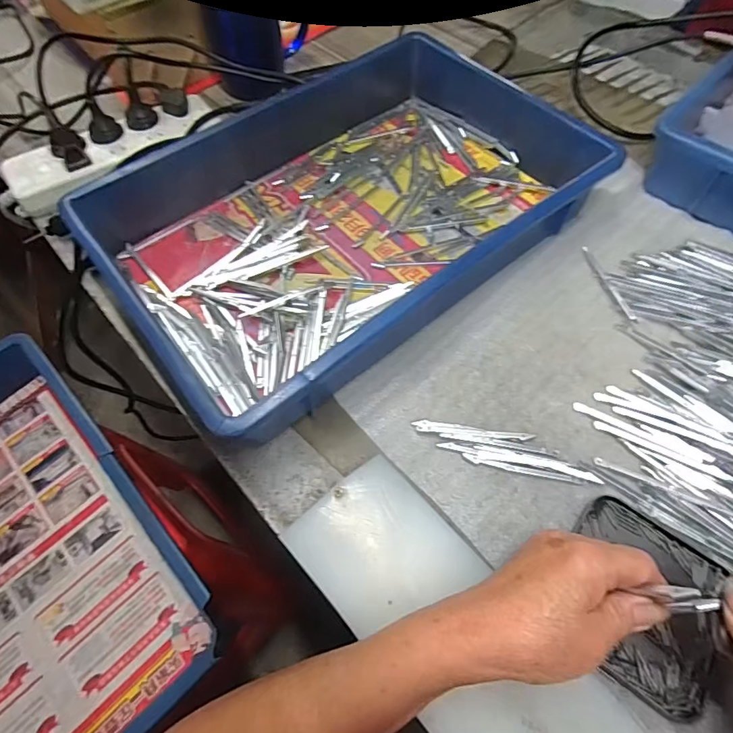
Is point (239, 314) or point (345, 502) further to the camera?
point (239, 314)

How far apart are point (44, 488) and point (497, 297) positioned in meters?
0.520

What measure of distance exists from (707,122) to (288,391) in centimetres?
42.8

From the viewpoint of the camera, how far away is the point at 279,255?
43.6cm

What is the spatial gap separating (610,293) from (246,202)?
0.366m

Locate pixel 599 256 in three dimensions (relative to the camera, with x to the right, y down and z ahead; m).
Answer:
(0.222, -0.104, 0.442)

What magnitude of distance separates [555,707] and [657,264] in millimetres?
367

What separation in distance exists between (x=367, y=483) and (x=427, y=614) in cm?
11.4

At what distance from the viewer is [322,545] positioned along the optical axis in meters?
0.324

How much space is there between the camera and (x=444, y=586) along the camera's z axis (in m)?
0.307

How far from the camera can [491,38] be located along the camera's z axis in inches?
24.26

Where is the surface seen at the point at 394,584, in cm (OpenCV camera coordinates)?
(1.9, 14.4, 30.8)

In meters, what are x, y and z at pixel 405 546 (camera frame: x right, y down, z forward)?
(0.027, 0.124, 0.319)

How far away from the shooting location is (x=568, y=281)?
17.03 inches

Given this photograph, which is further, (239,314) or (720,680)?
(239,314)

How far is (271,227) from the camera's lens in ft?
1.507

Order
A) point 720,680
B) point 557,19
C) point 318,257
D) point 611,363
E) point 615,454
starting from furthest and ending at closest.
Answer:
point 557,19
point 318,257
point 611,363
point 615,454
point 720,680

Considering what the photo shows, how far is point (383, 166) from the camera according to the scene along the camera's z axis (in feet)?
1.659

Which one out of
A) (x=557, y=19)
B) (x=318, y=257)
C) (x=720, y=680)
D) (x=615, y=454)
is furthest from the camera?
(x=557, y=19)

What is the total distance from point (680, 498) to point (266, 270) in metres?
0.379

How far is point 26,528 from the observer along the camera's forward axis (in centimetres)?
48.9

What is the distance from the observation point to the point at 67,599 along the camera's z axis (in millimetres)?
456

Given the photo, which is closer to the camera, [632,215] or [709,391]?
[709,391]
